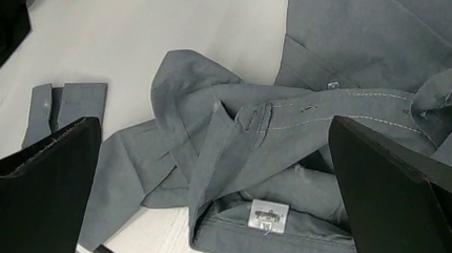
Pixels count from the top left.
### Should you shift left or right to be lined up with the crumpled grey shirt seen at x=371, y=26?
Easy: right.

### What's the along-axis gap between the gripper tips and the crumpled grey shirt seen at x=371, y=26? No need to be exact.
About 22 cm along the axis.

